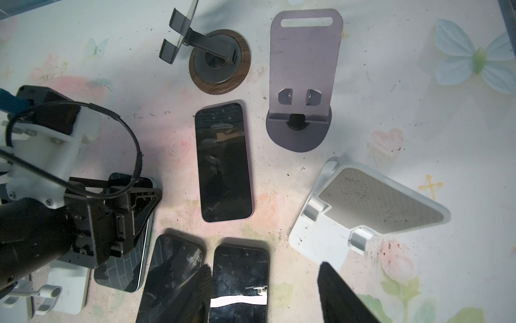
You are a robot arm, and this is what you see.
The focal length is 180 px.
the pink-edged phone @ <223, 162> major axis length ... 14.8 cm
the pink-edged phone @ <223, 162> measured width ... 7.1 cm
